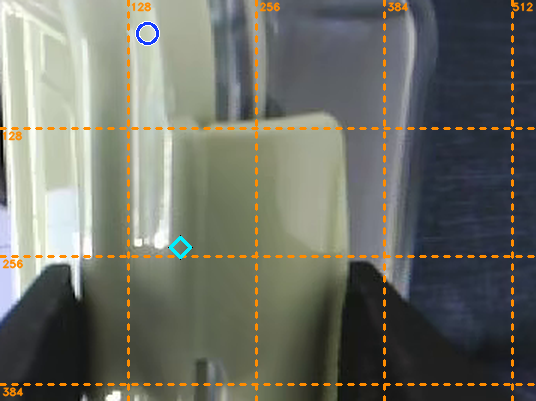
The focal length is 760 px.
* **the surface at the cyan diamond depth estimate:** 9.5 centimetres
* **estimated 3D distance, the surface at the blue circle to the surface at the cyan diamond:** 2.7 centimetres
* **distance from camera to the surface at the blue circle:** 9.4 centimetres
